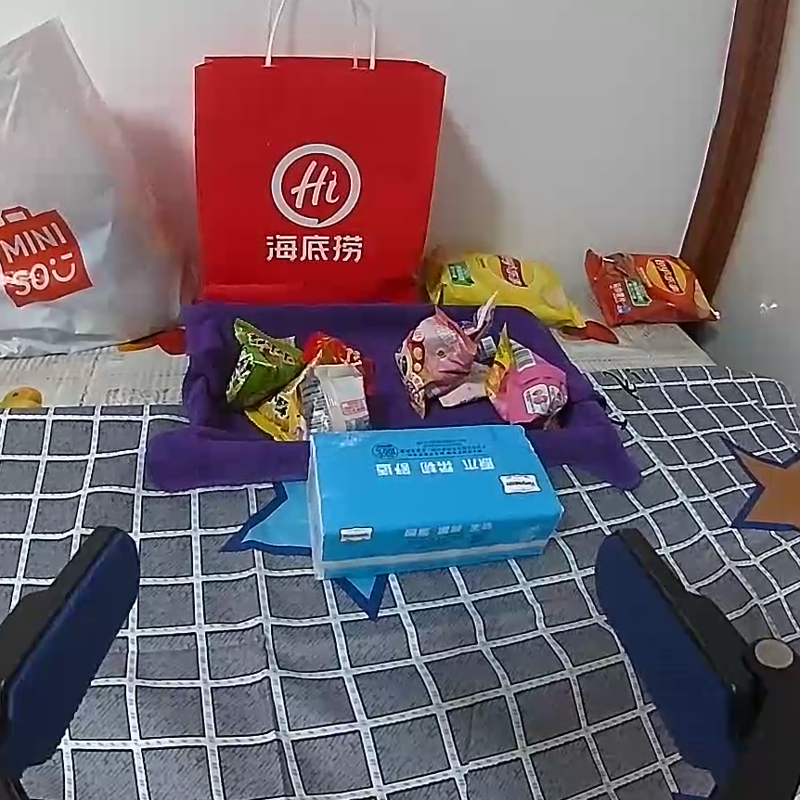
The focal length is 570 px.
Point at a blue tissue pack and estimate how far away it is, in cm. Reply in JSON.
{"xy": [433, 504], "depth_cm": 34.1}
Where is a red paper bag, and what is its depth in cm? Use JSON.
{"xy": [319, 184], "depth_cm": 52.3}
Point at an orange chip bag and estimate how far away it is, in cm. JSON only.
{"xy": [651, 288], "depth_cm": 69.3}
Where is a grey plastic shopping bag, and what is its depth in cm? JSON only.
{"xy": [34, 212], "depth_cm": 43.0}
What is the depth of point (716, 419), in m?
0.525
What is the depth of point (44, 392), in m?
0.477
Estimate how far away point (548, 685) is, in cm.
28.8
